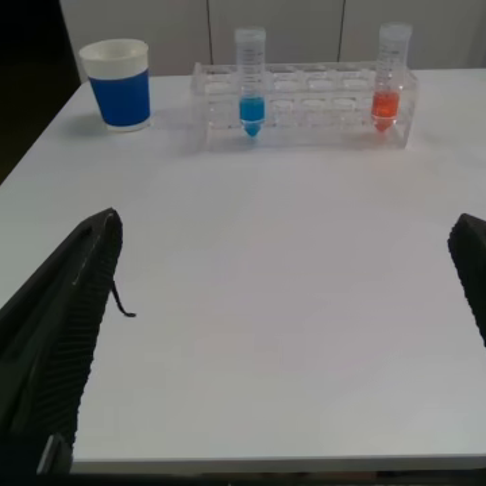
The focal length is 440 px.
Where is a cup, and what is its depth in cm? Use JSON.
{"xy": [122, 114], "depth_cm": 52.0}
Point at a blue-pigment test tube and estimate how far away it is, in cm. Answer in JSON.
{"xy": [250, 35], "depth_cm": 43.9}
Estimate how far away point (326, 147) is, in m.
0.495
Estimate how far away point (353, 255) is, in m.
0.359
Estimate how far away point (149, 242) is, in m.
0.379
